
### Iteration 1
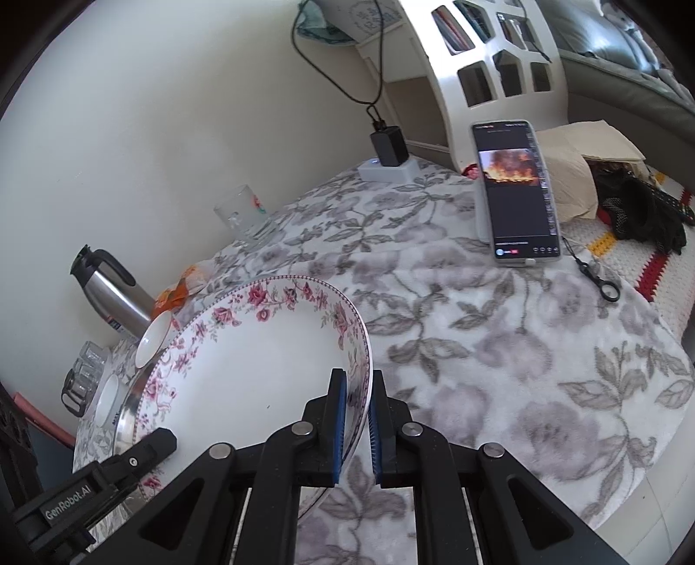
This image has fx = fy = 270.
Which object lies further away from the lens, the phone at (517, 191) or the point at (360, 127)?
the point at (360, 127)
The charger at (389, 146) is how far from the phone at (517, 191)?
246 mm
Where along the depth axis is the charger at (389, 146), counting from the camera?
378 mm
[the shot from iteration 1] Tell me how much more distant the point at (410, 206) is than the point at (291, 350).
194 mm
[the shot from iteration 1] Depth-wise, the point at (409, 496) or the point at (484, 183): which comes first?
the point at (409, 496)

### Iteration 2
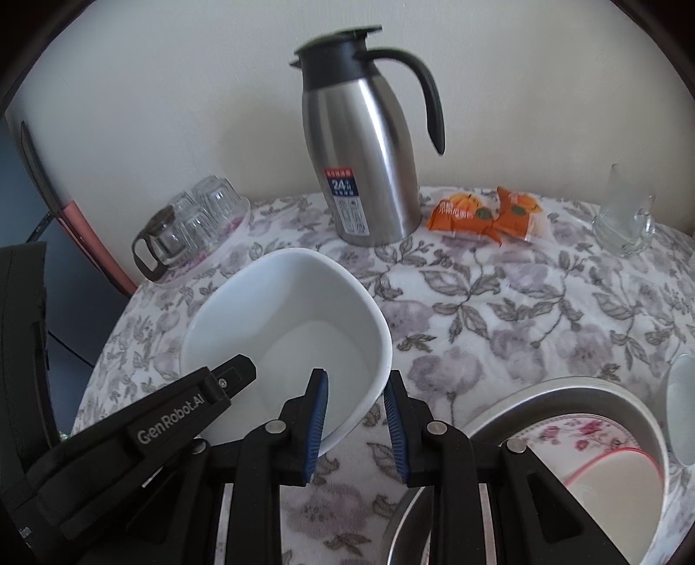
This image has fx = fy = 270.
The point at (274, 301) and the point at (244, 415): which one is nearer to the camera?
the point at (244, 415)
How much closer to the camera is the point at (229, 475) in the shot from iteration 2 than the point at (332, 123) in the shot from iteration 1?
453 mm
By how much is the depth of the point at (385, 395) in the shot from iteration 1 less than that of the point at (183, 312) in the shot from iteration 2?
274 mm
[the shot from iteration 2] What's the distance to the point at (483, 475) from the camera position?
62 mm
